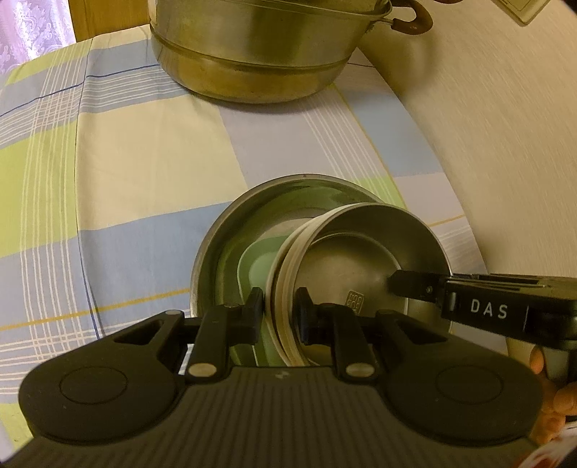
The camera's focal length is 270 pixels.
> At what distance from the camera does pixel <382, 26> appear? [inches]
Pixel <382, 26> sits about 14.0 in away.
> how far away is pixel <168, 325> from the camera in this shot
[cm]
About 8.3 cm.
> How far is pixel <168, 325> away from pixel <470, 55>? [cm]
About 43.6 cm, straight-line.
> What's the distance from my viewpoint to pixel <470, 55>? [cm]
The camera is 24.3 cm from pixel <470, 55>.
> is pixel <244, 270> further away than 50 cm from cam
No
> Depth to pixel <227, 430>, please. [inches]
Pixel <227, 430> sits about 1.6 in away.
